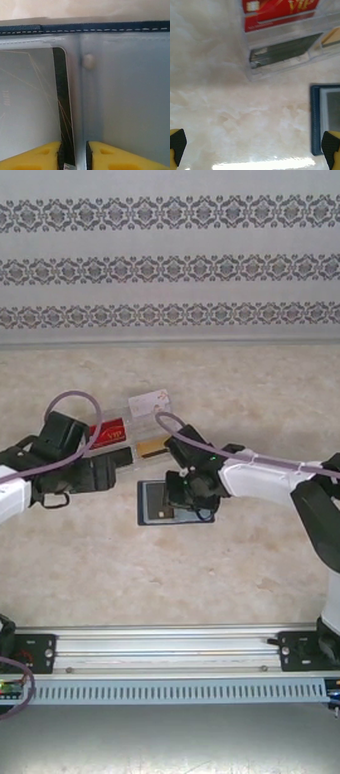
**Question:** How long is a straight line from the fingertips to the dark credit card near (13, 104)?
Options: 3.8cm | 2.5cm
**Answer:** 3.8cm

